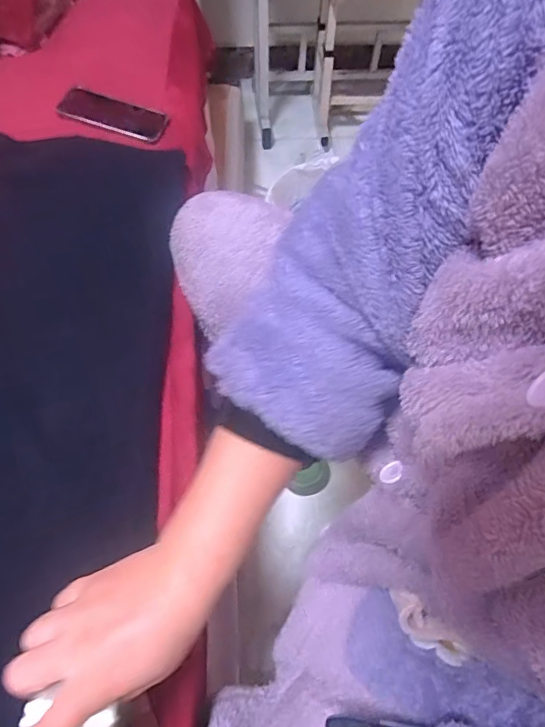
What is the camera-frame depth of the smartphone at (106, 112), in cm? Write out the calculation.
Edges: (61, 100), (165, 132)
Real size across the view: about 17.3 cm
Size in pixels = sqrt((165 - 61)^2 + (132 - 100)^2) = 109 px
Focal length: about 470 px
Depth = focal length * real size / size in pixels = 470 * 17.3 / 109 = 74.6 cm
